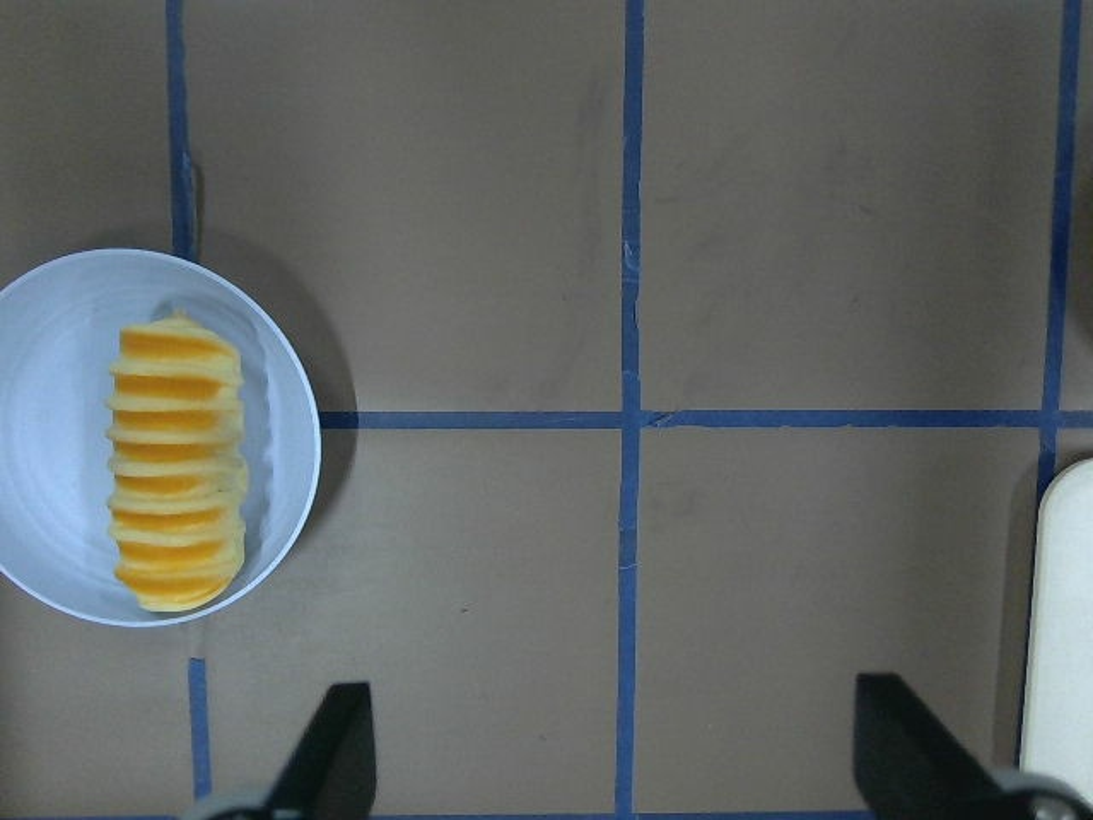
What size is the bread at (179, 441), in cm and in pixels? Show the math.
Physical size ≈ 15.6 cm
Edges: (179, 313), (179, 614)
Size in pixels = 614 − 313 = 301 px
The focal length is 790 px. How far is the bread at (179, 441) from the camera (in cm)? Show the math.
Distance from the camera = focal length × physical size ÷ size in pixels = 790 × 15.6 ÷ 301 = 40.9 cm
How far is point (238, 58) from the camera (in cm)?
42.1
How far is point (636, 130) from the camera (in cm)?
42.9
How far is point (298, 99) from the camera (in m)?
0.424
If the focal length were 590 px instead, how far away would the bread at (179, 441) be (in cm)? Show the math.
Distance from the camera = focal length × physical size ÷ size in pixels = 590 × 15.6 ÷ 301 = 30.6 cm
